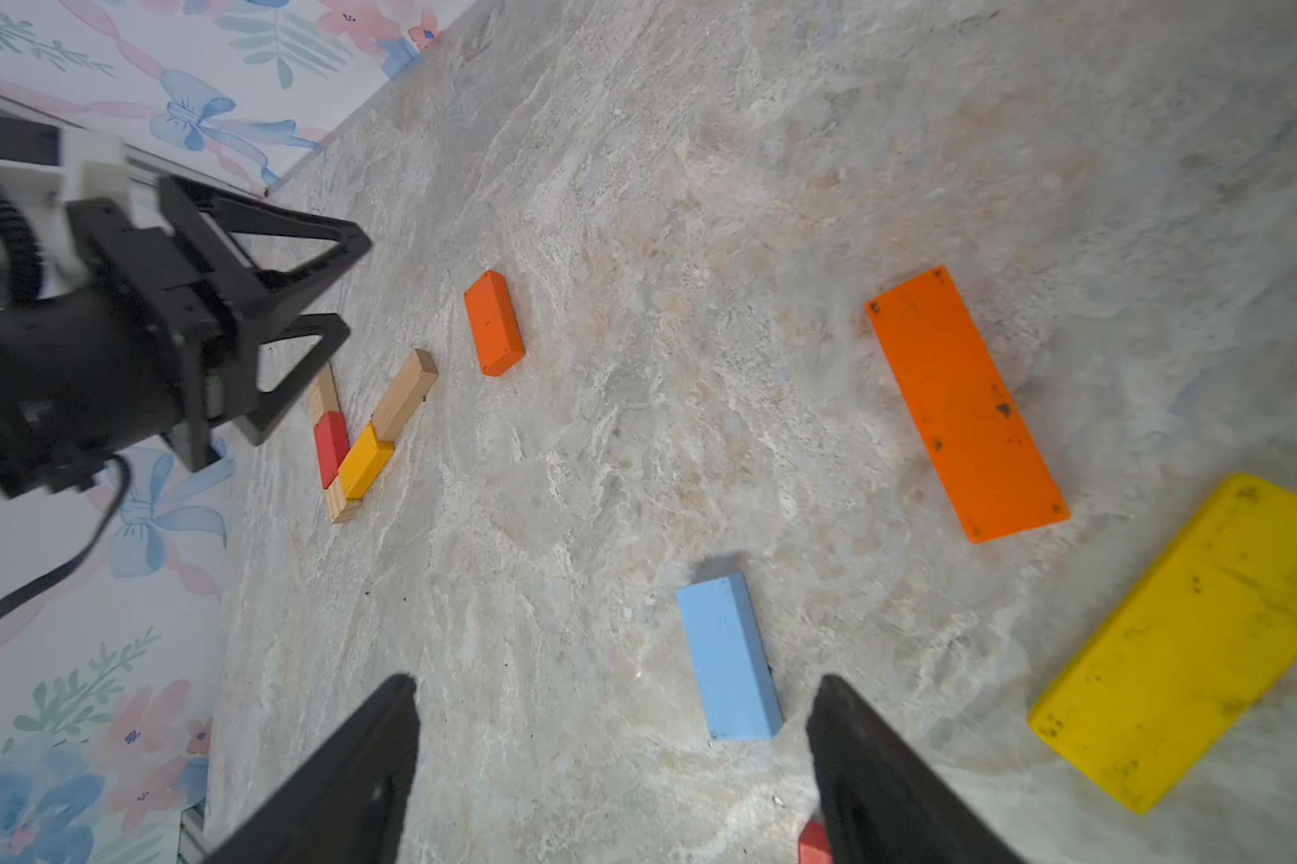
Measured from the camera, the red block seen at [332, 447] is 18 in away.
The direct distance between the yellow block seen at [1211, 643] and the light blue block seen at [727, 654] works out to 6 in.
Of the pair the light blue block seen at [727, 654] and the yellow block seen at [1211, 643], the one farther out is the light blue block.
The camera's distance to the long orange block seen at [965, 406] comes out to 7 in.
